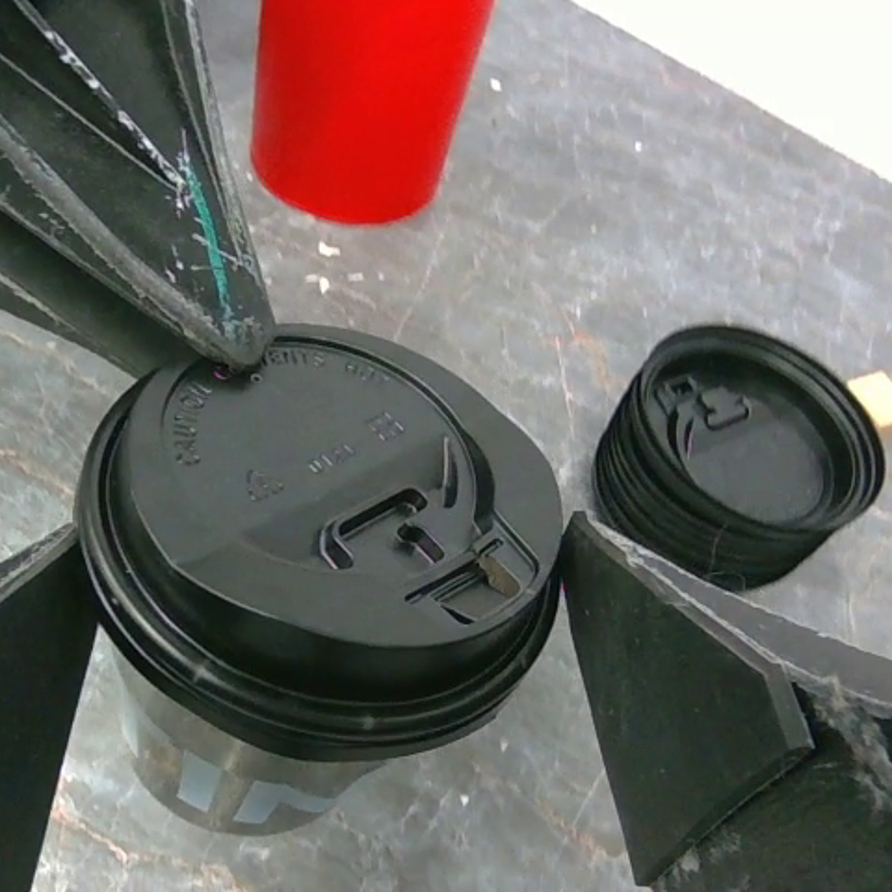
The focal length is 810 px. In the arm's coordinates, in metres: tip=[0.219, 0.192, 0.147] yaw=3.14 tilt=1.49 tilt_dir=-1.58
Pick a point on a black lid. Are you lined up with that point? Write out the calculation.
Black lid: pixel (318, 510)
Going straight down, the gripper lands at: (331, 538)
Offset right in the image ~ -0.005 m
Offset up in the image ~ -0.004 m
Image right, in the arm's axes = (cos(yaw), sin(yaw)) = (cos(3.14), sin(3.14)) = (-1.000, 0.002)
Image up, in the arm's axes = (-sin(yaw), cos(yaw)) = (-0.002, -1.000)
Move = offset right * image right + offset up * image up = -0.005 * (-1.000, 0.002) + (-0.004) * (-0.002, -1.000) = (0.005, 0.004) m
Target = tip + move = (0.219, 0.192) + (0.005, 0.004) = (0.224, 0.196) m
Distance to move = sqrt(0.005**2 + 0.004**2) = 0.006 m
Lined up (within 0.02 m)? 0.006 < 0.02, so yes
